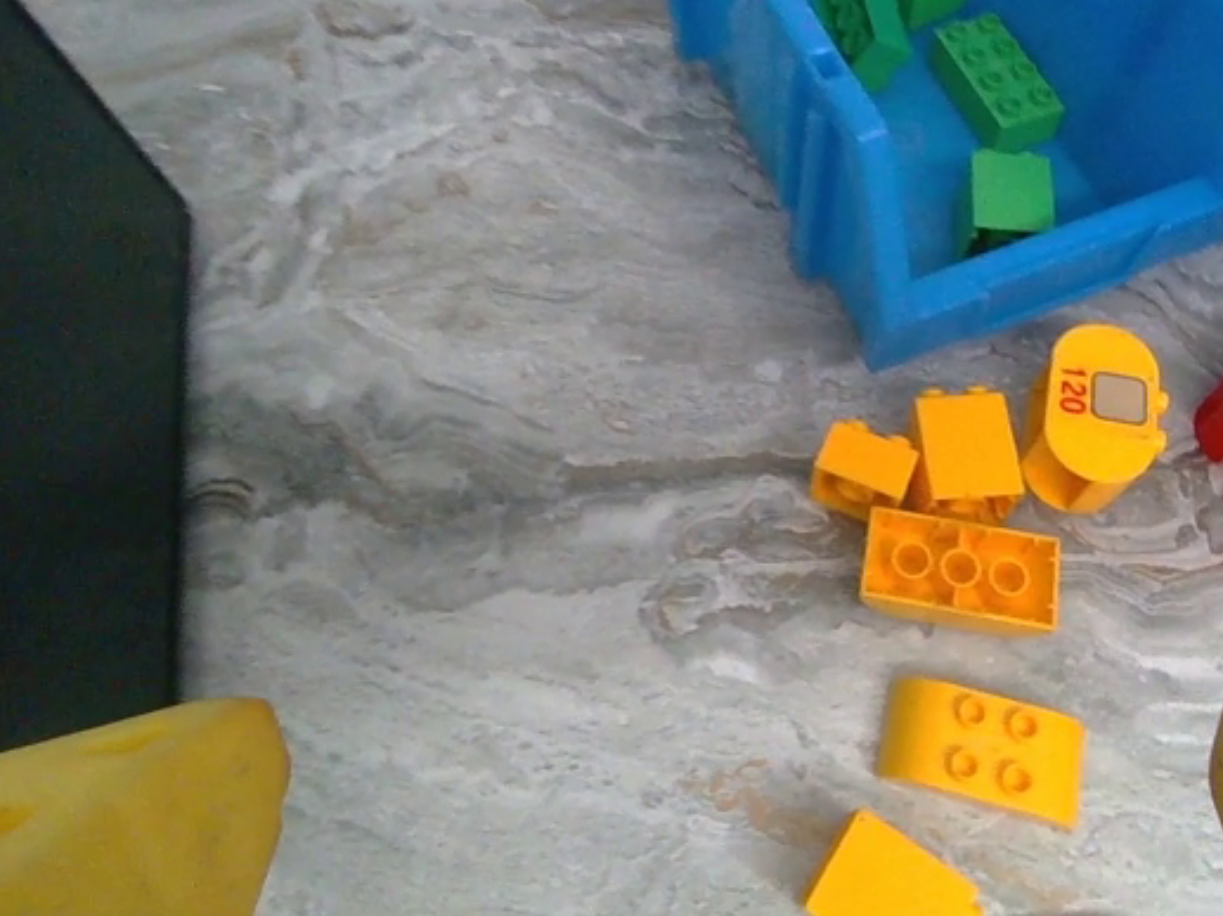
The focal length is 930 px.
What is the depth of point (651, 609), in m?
0.325
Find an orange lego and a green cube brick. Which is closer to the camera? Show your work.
Orange lego: at (959, 739), depth ≈ 28.7 cm
Green cube brick: at (857, 10), depth ≈ 42.0 cm
Comparison: 28.7 < 42.0
Closer: orange lego
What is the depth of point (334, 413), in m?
0.360
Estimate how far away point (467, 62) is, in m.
0.446
